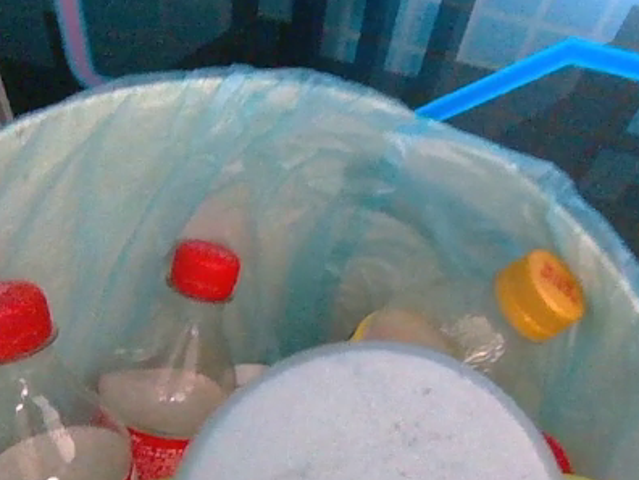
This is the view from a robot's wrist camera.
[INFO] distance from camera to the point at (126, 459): 10.6 inches.
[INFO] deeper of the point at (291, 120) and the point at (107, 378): The point at (107, 378).
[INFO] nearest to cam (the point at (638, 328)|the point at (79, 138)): The point at (638, 328).
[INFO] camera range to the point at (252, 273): 12.6 inches.
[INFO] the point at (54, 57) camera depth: 17.6 inches.
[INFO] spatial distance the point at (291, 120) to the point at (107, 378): 6.2 inches.
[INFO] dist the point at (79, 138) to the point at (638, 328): 8.0 inches.
